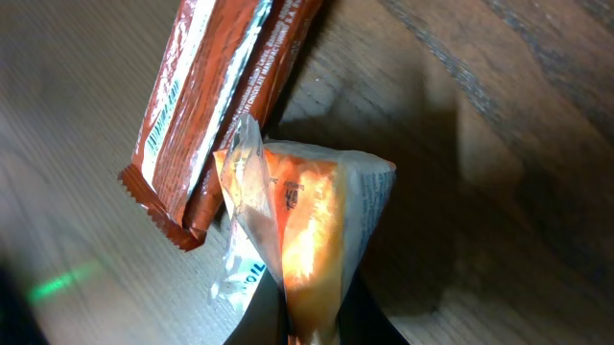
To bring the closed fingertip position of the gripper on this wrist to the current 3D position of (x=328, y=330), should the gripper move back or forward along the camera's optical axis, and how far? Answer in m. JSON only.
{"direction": "back", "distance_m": 0.027}

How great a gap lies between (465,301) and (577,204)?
0.124 ft

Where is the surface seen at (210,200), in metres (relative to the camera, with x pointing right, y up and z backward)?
(-0.034, -0.011, -0.114)

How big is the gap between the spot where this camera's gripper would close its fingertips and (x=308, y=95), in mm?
58

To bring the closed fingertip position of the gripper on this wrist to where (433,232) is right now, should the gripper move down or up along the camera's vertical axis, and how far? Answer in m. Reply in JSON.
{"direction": "up", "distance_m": 0.018}

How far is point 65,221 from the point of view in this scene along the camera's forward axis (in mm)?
211

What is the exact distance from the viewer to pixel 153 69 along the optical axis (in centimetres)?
12.9

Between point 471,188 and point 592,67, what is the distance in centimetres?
3.4

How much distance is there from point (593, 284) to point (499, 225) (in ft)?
0.074

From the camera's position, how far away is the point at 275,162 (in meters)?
0.073

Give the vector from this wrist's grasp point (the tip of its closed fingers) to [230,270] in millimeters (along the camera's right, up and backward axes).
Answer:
(-23, 3, -4)

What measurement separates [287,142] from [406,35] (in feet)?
0.136

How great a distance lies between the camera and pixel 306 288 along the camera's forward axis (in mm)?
67

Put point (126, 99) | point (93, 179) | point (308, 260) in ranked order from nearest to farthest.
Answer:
point (308, 260), point (126, 99), point (93, 179)

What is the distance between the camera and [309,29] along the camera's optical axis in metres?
0.091

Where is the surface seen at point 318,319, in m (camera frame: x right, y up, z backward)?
(0.003, -0.032, -0.068)

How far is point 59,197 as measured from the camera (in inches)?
8.10

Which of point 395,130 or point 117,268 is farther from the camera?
point 117,268

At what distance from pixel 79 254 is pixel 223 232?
0.148 meters

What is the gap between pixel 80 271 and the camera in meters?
0.219

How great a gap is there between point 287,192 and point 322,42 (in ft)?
0.156

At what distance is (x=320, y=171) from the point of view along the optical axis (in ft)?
0.216

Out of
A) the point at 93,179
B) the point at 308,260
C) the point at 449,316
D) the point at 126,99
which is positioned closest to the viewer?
the point at 308,260

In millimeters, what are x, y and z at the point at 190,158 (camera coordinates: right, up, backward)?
(-39, 4, -107)

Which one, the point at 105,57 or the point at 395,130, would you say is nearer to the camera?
the point at 395,130

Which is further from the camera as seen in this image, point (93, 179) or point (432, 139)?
point (93, 179)

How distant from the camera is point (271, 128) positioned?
10.6 centimetres
